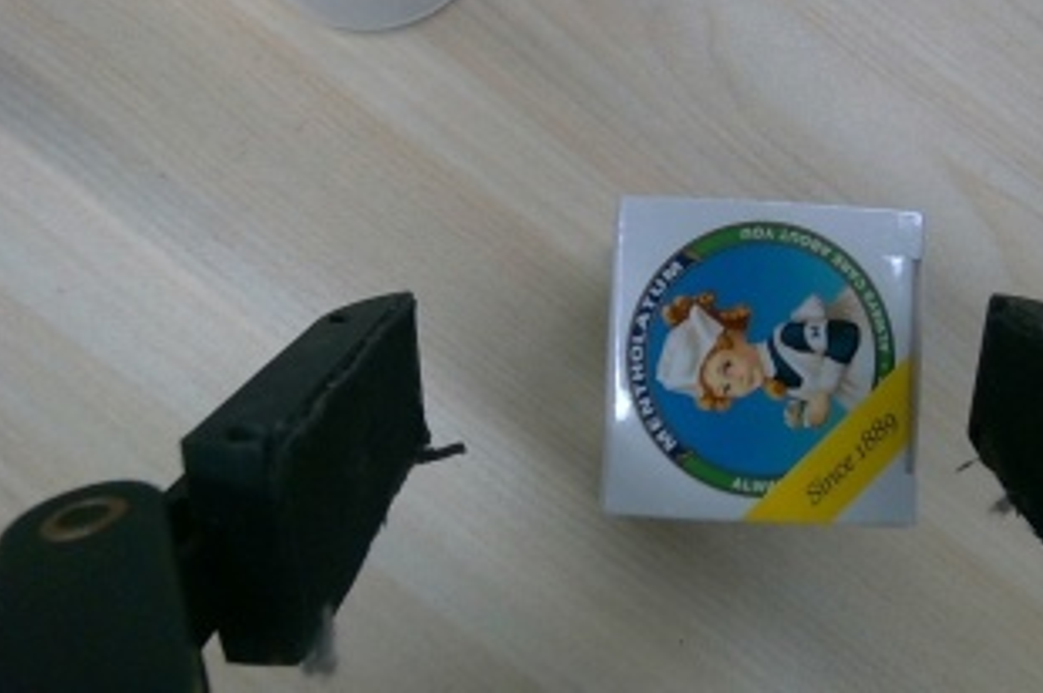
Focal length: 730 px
### Jaw opening for the small Mentholatum box?
0.043 m

### Estimate the camera's range to the small Mentholatum box.
0.100 m

